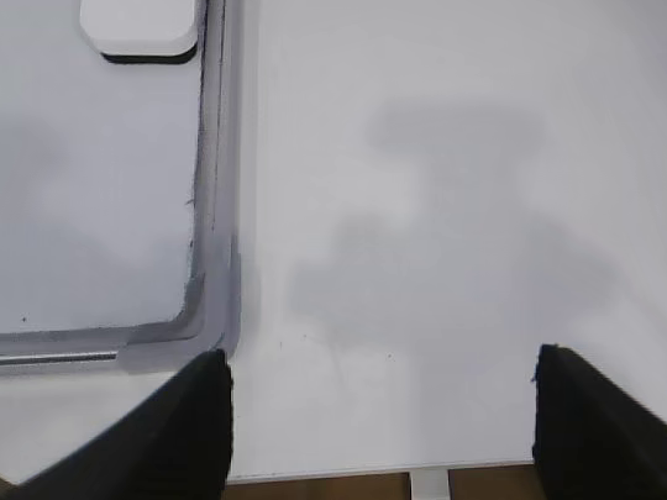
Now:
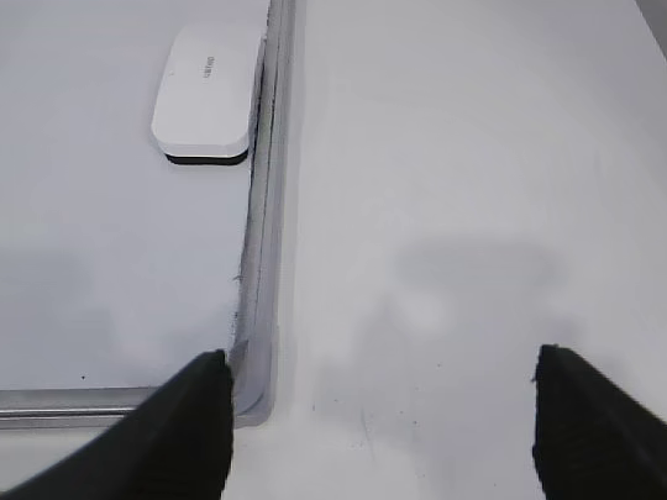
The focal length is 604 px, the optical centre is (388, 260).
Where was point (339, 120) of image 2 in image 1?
[301, 6]
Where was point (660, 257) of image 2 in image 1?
[659, 165]
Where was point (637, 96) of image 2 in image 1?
out of view
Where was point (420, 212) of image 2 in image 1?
[396, 118]
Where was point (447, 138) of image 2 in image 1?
[427, 28]
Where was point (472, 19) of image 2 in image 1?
out of view
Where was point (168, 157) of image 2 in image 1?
[103, 55]
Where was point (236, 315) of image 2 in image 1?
[191, 245]
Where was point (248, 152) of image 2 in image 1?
[197, 48]
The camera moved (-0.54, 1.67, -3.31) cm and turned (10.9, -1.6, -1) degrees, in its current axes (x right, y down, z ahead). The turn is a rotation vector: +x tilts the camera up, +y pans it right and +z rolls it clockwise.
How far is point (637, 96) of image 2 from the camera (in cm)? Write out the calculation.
Same point in image 1: out of view, so can't triangulate
Depth ≈ 46.4 cm
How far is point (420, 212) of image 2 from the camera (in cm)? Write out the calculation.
Same point in image 1: (396, 118)
Lens distortion: small
With the camera's turn undone = (396, 118) rotated by (-10.9, 1.6, 1) degrees = (414, 236)
Parallax in y = 236 − 212 = 24 px
Pixels from centre = 236 − 260 = -24 px
Depth = (focal length × move down − pixels from centre × move ahead) / parallax = (604 × 1.67 − (-24) × (-3.31)) / 24 = (1008.68 − 79.44) / 24 = 929.24 / 24 = 38.7 cm
